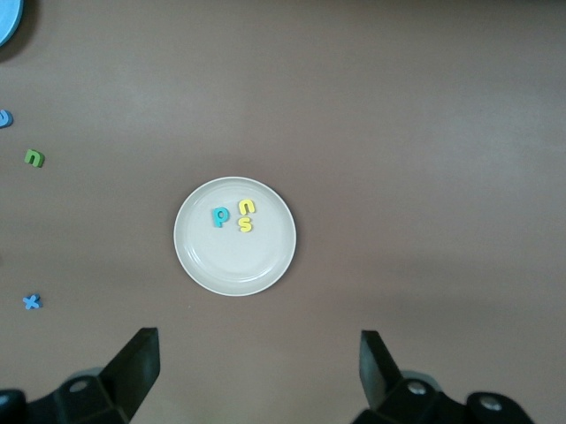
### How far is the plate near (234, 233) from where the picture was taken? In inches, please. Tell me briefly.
In this image, the depth of the plate near (234, 233) is roughly 22.7 inches.

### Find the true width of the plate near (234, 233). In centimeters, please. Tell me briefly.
The plate near (234, 233) is roughly 19.9 centimeters across.

